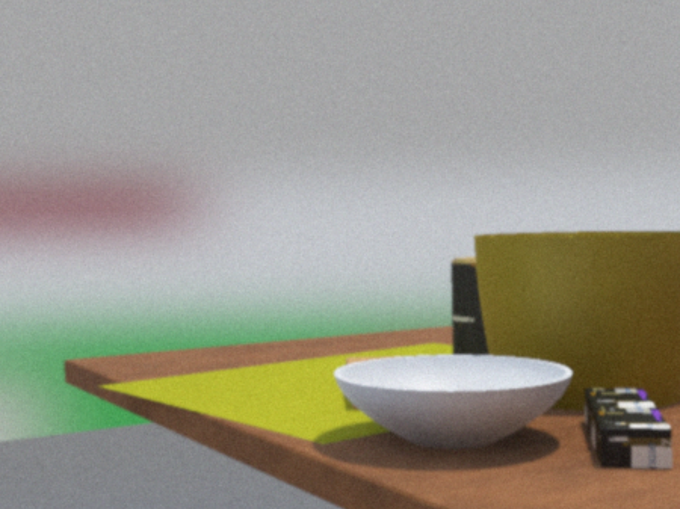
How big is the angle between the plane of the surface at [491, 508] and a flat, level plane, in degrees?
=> 0
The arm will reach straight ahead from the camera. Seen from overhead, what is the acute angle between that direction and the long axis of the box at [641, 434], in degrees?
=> 9
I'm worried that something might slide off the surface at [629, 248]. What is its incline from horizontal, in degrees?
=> 88
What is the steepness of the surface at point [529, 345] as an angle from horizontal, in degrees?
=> 81
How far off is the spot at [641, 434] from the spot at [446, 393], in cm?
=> 13
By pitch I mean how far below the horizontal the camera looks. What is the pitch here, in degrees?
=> 2
